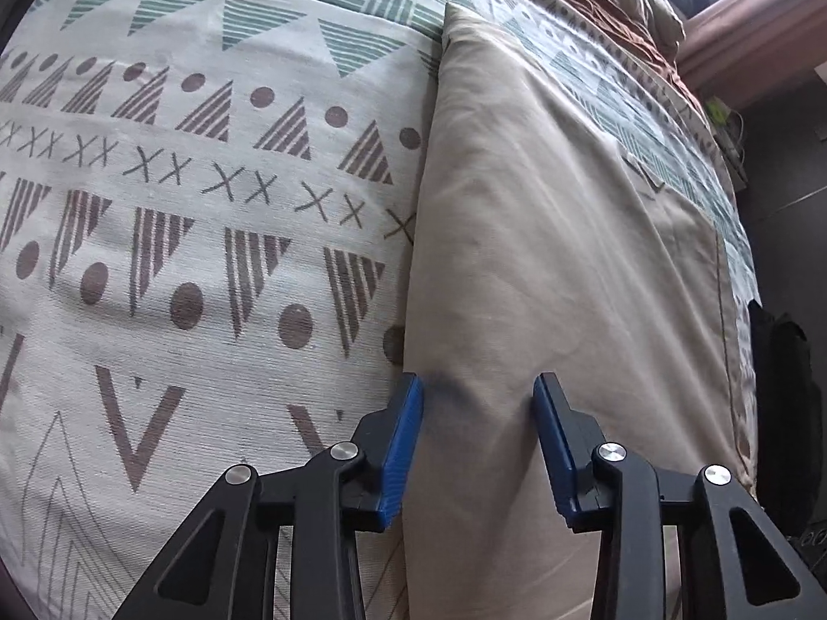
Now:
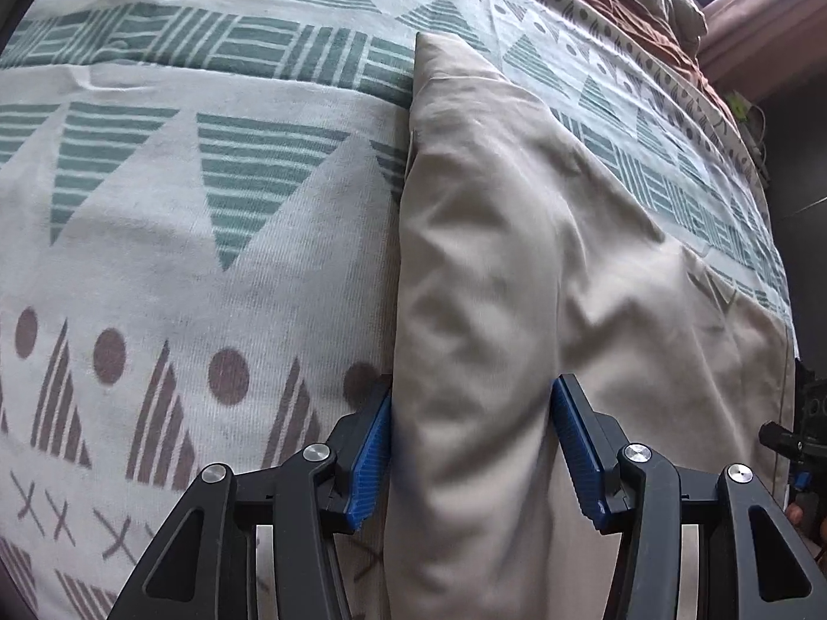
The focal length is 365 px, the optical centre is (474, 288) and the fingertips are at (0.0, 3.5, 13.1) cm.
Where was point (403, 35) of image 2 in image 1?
[434, 5]
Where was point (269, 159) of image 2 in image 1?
[363, 44]
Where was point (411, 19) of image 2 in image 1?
out of view
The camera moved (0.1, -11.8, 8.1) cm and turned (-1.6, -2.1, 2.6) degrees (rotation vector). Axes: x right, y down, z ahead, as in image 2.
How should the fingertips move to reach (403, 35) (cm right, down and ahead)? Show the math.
Same point in image 1: (434, 5)
Lens distortion: too large to triangulate
Estimated depth ≈ 17.7 cm
Right of the camera ≈ -4.3 cm
Down from the camera ≈ -15.1 cm
Offset = (right, down, depth) - fingertips = (-4.3, -15.1, 17.7) - (0.0, 3.5, 13.1) = (-4.3, -18.6, 4.6) cm
Would closing now pinch that exact spot? no
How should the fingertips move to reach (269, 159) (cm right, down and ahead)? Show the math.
Same point in image 1: (363, 44)
Lens distortion: too large to triangulate
Estimated depth ≈ 11.5 cm
Right of the camera ≈ -7.7 cm
Down from the camera ≈ -4.8 cm
Offset = (right, down, depth) - fingertips = (-7.7, -4.8, 11.5) - (0.0, 3.5, 13.1) = (-7.7, -8.3, -1.6) cm
Would closing now pinch that exact spot? no
